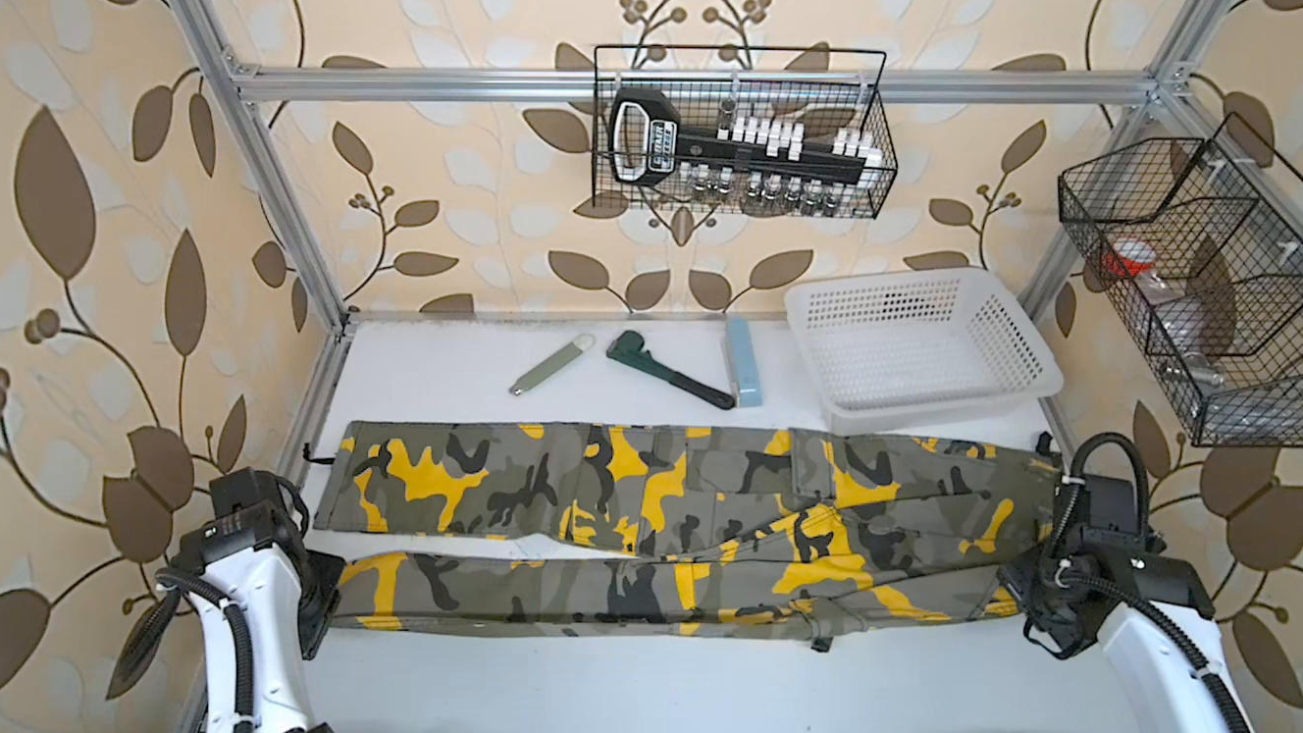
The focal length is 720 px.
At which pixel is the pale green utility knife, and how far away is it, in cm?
(549, 365), 116.4 cm
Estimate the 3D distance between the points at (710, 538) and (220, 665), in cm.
62.8
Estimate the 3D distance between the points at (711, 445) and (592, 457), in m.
0.177
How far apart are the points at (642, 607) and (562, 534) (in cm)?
15.1
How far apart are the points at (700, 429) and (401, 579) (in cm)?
46.5
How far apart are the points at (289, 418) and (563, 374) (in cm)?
44.2
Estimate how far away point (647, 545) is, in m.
0.964
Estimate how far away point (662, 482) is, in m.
1.028
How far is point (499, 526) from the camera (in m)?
0.983
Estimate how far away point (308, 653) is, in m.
0.697
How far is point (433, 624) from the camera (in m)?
0.787
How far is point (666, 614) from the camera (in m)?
0.892
